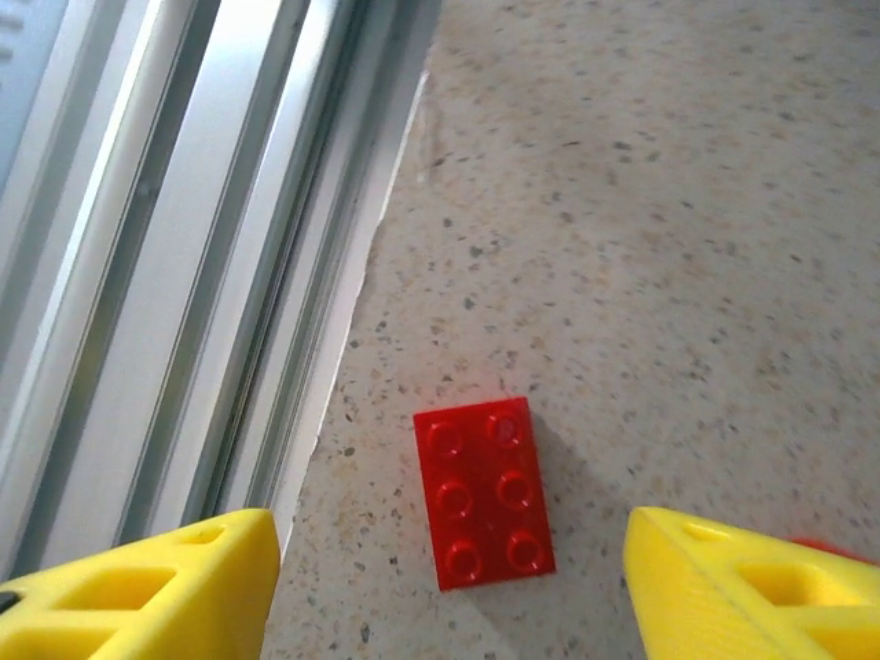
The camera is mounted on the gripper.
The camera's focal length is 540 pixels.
Sanity check: how long is the red lego located at column 477, row 457 really, in centimetres?
Answer:
4.6
Give me the width of the red lego located at column 477, row 457, please. In centimetres, please.
Answer:
3.1
What depth would a depth sensor at the camera report for the red lego located at column 477, row 457, in centimetres?
Answer:
14.3
